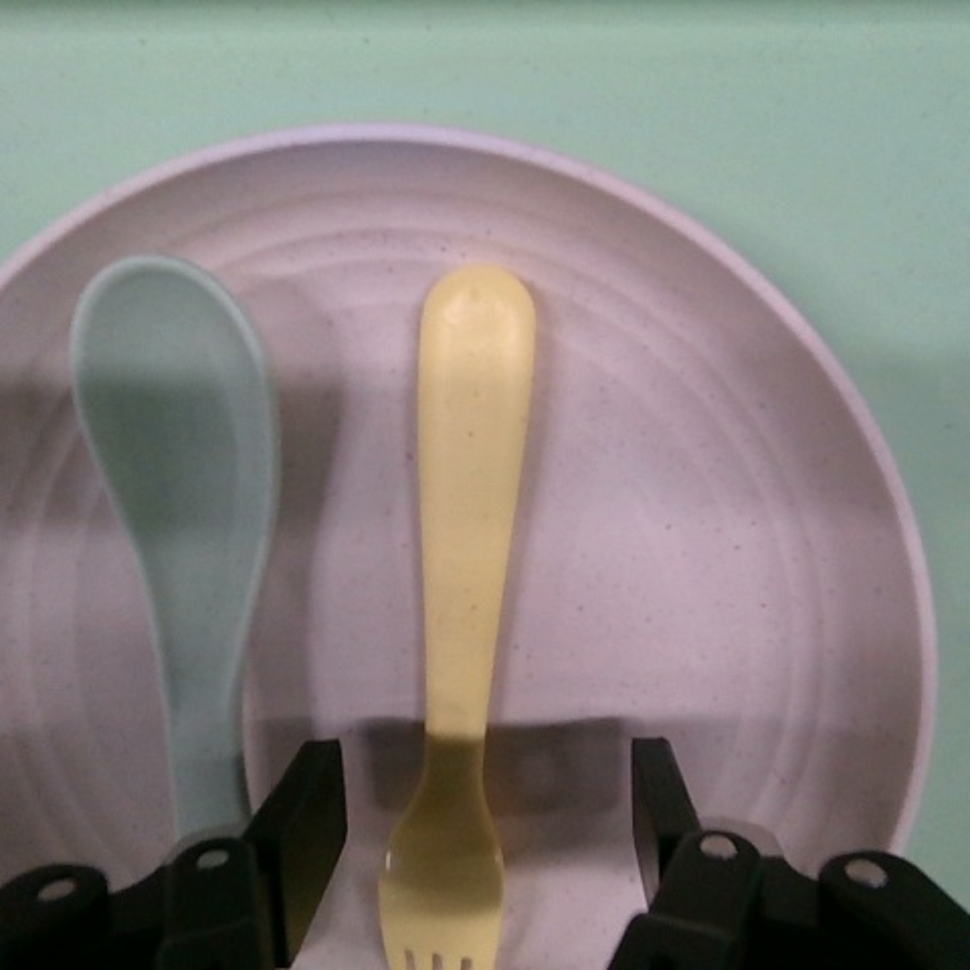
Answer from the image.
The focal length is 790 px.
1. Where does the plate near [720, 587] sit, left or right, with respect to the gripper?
right
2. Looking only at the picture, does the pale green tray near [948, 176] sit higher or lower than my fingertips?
higher
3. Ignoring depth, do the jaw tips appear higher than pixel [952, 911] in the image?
yes
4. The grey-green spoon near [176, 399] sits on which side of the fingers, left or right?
left
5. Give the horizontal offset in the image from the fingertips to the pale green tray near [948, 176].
91 millimeters to the right
